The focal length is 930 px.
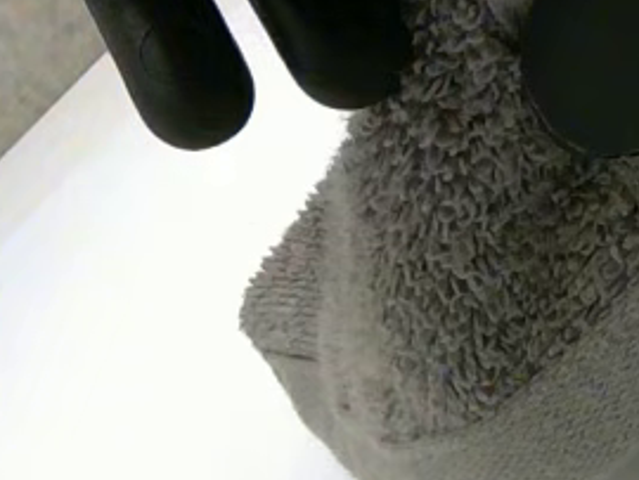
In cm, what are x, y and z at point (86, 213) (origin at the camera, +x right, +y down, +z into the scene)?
(-11.9, -1.5, 50.9)

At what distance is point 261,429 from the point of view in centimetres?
28.8

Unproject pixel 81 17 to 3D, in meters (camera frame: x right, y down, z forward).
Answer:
(-0.172, -0.163, 0.693)

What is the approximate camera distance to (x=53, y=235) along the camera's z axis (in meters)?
0.52

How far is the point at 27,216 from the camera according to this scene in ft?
1.90

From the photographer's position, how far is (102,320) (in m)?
0.41

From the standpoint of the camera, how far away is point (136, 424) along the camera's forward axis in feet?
1.12

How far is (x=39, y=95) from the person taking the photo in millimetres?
709

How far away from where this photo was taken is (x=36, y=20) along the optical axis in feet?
2.25

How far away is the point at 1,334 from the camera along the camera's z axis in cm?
48.8

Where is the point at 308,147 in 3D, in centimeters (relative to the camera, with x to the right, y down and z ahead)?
(-0.4, -3.7, 37.3)

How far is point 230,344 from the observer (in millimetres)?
328
